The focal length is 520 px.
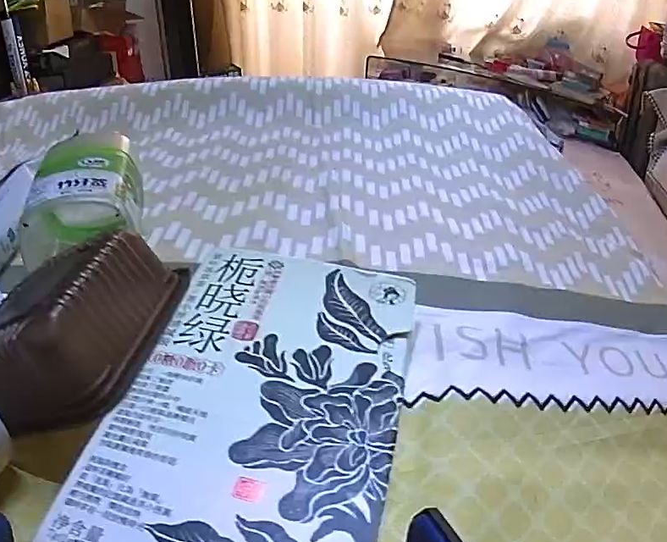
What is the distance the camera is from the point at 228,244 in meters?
0.233

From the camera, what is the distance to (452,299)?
21.2 centimetres

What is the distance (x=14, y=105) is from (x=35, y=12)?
1.681 metres

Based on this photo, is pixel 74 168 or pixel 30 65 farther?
pixel 30 65

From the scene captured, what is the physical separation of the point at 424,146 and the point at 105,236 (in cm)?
25.3

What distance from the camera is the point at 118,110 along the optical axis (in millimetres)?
363

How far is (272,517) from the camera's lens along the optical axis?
0.096m

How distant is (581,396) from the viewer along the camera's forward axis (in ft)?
0.573

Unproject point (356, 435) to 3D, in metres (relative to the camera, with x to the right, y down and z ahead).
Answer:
(0.006, 0.037, 0.115)

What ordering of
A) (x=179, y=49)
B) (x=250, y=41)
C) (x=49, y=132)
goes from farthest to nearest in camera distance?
(x=250, y=41), (x=179, y=49), (x=49, y=132)

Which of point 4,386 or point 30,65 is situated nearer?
point 4,386

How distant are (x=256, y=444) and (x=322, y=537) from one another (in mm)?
27

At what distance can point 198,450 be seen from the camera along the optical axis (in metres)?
0.107

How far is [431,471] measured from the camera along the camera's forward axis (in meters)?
0.144

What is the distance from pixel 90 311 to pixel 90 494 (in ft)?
0.151

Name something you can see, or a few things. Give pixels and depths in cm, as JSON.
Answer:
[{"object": "tea box", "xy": [238, 448], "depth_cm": 10.9}]

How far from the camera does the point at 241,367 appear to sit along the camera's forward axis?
129 millimetres

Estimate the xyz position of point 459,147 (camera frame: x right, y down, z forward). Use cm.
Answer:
(8.9, -8.6, 34.8)
